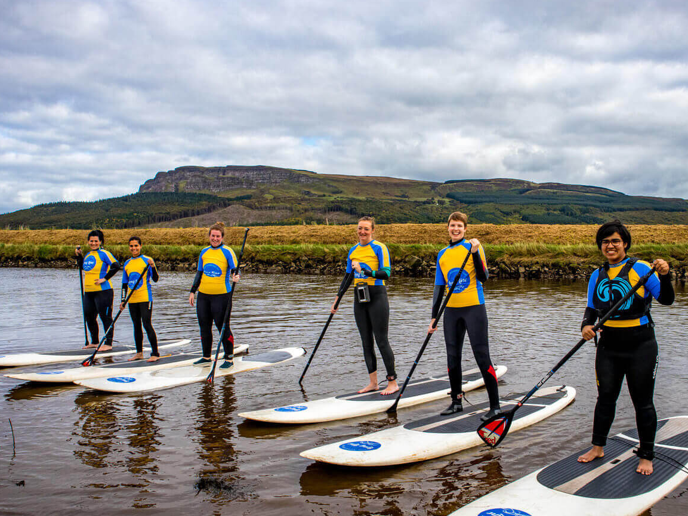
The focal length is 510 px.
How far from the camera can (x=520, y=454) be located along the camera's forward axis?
526 centimetres

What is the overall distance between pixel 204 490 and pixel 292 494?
2.57 feet

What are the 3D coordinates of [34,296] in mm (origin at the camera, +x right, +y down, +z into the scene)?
(-12934, 1652, 22375)

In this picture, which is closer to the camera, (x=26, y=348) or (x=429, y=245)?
(x=26, y=348)

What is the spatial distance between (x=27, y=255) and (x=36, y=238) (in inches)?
510

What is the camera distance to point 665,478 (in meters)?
4.41

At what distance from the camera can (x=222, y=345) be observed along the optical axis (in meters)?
9.64

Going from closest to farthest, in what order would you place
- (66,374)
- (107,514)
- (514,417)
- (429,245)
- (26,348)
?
(107,514), (514,417), (66,374), (26,348), (429,245)

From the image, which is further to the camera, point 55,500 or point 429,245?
point 429,245

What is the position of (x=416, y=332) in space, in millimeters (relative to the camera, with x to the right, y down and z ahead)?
(1911, 1948, 13037)

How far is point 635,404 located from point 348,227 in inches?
1927

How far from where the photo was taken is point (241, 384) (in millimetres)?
8461

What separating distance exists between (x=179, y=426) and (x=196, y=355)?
417cm

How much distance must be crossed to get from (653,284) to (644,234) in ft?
129

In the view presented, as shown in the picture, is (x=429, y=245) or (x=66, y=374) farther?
(x=429, y=245)

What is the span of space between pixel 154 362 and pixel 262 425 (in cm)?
438

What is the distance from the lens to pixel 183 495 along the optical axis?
446 centimetres

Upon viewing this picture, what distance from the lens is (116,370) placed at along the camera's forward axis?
9229 millimetres

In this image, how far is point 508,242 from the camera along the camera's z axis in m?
38.9

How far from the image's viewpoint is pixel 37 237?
62318mm

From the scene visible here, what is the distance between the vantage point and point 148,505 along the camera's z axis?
4294 millimetres

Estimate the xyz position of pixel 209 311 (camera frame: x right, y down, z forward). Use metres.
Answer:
(-2.37, 0.95, 9.23)

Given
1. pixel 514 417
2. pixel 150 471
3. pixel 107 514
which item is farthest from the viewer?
pixel 514 417
